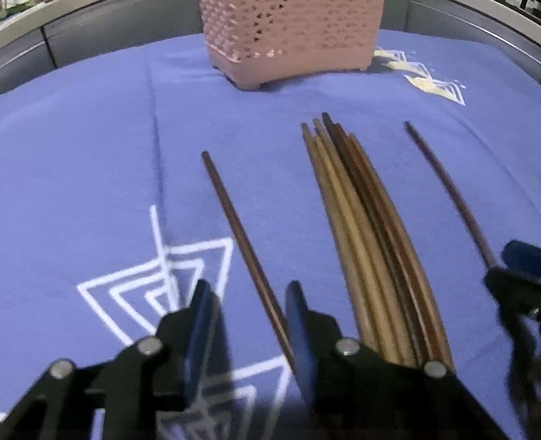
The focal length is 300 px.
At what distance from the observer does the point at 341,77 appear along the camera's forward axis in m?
0.246

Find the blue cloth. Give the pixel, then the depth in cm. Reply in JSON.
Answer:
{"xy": [49, 186], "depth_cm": 16.3}

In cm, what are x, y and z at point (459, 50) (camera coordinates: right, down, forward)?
(34.2, -29.8, 38.3)

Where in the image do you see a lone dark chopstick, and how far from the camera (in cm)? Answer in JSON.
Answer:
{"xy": [241, 245], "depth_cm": 14.3}

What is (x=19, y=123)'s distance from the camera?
0.218m

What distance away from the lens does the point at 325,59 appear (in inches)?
9.43

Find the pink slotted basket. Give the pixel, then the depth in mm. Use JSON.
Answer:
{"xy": [289, 23], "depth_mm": 197}

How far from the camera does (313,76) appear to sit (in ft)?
0.798

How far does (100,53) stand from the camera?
0.502 m

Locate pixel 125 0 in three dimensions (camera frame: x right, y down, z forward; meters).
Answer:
(-0.305, -0.485, 0.457)

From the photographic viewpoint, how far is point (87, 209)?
0.153 metres

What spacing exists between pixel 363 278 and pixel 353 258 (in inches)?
0.45

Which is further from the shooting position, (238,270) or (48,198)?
(48,198)

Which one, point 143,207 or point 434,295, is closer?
point 434,295

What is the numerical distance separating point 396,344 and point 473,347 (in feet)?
0.162

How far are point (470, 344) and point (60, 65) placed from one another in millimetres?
751

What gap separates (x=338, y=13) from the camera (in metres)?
0.206

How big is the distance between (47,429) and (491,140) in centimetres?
33.0

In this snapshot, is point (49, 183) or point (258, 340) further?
point (49, 183)

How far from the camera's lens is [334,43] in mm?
228
